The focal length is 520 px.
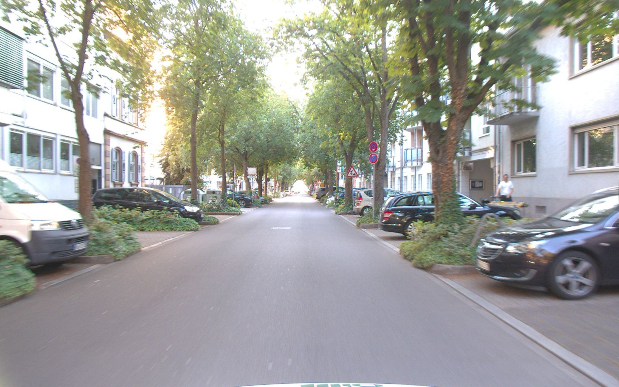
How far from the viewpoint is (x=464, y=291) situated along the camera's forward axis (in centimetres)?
804

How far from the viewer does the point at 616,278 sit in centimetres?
718

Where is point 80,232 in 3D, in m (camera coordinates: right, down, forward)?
(-4.45, 0.76, 9.91)

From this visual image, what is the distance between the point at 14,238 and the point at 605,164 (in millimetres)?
15997

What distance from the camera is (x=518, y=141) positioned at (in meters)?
22.3

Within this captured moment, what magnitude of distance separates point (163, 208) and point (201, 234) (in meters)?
3.26

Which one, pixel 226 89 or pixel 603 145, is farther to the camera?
pixel 226 89

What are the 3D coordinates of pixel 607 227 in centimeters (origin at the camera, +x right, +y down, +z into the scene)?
(404, 49, 717)

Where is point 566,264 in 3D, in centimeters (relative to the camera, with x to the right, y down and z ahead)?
(342, 96, 708)

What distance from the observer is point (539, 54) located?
26.9ft

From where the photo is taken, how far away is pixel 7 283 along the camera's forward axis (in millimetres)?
7274

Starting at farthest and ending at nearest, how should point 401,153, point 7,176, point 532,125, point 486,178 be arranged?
point 401,153
point 486,178
point 532,125
point 7,176

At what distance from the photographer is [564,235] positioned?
7223mm

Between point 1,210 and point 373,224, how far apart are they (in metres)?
14.3

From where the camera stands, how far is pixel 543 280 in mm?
7192

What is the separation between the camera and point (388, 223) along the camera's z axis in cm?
1622

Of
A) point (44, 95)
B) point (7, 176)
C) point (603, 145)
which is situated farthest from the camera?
point (44, 95)

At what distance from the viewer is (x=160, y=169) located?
232ft

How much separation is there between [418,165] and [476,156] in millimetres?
12377

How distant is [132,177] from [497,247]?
28.9 metres

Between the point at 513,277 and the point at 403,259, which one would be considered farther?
the point at 403,259

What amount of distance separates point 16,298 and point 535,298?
7.25 m
